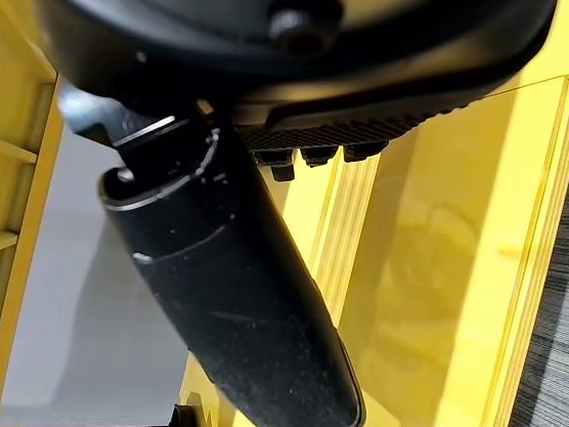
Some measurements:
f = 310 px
the camera and the spot at pixel 249,382 less than 5 cm apart? Answer yes or no.
Answer: no
What's the distance to the spot at pixel 44,133 from the camera position? Measure in centimetres.
Answer: ~61.1 cm
Estimate depth: the spot at pixel 497,163. Measure in centimetres.
Answer: ~52.3 cm
checking depth order, the spot at pixel 527,249 or the spot at pixel 353,383 nearer the camera?
Answer: the spot at pixel 353,383
Can you tell if the spot at pixel 540,315 is more than 30 cm away from the camera? Answer yes or no.
Answer: yes
Distance of the spot at pixel 466,284 from the lens? Measure in centimetres.
Answer: ~52.0 cm
Any idea how far the spot at pixel 527,249 is from the spot at pixel 466,284? Measure in centimetres.
Answer: ~10.7 cm
